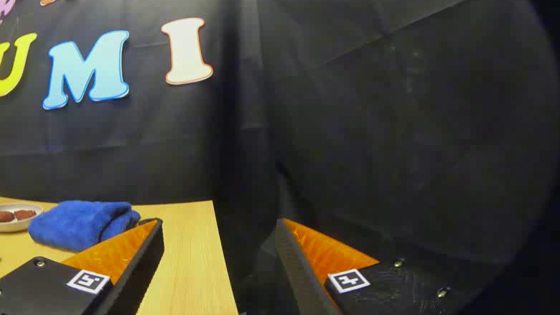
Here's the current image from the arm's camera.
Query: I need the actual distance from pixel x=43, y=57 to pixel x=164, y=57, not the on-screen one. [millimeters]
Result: Around 415 millimeters.
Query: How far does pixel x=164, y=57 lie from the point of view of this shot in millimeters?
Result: Its depth is about 508 millimeters.
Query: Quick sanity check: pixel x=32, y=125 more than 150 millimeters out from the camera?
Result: yes
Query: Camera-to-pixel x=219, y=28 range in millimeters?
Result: Depth: 561 millimeters.
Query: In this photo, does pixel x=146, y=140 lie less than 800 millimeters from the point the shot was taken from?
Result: yes
